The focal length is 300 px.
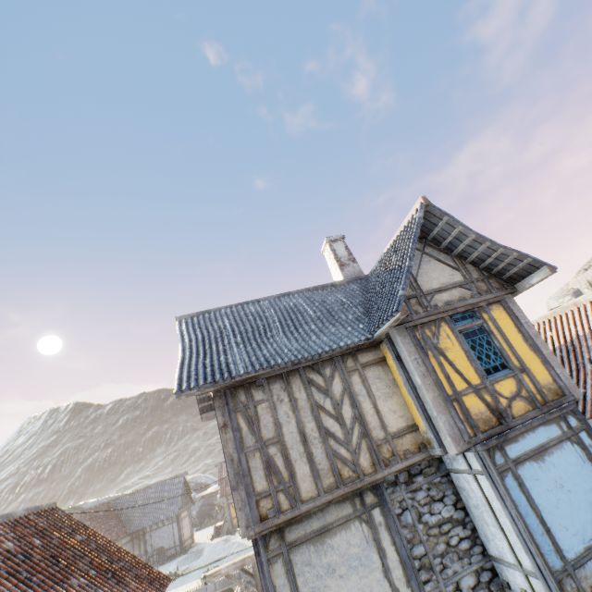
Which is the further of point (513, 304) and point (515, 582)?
point (513, 304)

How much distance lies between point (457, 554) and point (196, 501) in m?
42.2

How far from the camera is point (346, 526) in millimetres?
6621

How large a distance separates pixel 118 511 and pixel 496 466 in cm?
3444

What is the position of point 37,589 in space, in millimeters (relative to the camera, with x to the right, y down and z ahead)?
(-4927, 5597, 5641)

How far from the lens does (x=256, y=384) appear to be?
7.23m

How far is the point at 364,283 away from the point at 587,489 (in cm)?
762

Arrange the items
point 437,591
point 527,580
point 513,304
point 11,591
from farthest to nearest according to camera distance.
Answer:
point 513,304, point 437,591, point 527,580, point 11,591

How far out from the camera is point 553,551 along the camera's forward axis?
5.64 metres

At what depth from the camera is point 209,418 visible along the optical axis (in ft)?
34.7

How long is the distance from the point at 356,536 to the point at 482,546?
9.86 feet

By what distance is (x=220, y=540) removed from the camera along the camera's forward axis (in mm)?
25344

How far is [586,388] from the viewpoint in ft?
28.3

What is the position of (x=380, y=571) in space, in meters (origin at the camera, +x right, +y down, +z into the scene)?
(1.81, 5.89, 6.34)

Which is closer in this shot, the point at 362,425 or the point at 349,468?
the point at 349,468

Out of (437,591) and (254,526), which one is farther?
(437,591)

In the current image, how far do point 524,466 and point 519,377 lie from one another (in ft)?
6.66

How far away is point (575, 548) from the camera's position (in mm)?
5727

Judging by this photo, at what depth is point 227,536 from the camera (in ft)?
85.8

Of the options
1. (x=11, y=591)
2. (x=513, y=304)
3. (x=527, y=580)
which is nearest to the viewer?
(x=11, y=591)

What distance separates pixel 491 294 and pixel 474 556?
6.37m

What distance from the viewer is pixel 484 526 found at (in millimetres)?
6730

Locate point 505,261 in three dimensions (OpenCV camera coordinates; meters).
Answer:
(5.90, -0.98, 8.34)
